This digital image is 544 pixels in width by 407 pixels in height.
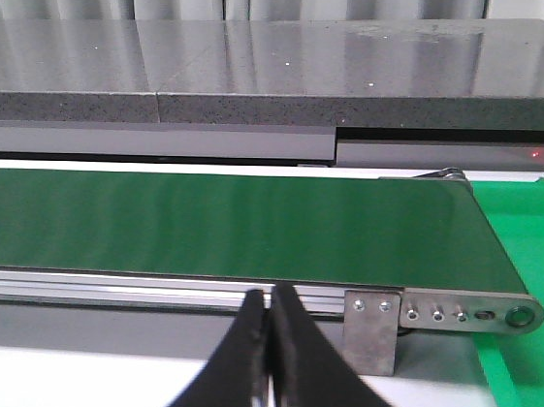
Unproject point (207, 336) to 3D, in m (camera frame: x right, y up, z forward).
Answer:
(-0.048, -0.098, 0.352)

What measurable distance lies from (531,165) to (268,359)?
574mm

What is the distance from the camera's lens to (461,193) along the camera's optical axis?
384mm

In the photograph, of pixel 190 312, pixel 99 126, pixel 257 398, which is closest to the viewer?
pixel 257 398

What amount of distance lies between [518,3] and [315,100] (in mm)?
694

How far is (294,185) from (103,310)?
0.601 ft

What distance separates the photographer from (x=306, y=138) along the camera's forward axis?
58.3 cm

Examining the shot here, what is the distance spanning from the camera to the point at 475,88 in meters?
0.556

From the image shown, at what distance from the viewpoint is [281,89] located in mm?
577

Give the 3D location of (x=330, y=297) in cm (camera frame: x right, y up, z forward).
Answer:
(3.6, -5.7, 29.3)

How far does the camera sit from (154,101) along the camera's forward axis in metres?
0.575

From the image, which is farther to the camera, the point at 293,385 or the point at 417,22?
the point at 417,22

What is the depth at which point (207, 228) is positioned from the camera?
0.351 meters

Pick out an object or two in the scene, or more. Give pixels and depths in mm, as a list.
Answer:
- metal bracket (370, 326): 294 mm

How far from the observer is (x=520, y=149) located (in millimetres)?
559

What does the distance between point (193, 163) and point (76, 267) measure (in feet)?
1.051

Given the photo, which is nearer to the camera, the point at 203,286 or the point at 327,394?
the point at 327,394

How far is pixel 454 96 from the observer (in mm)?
532
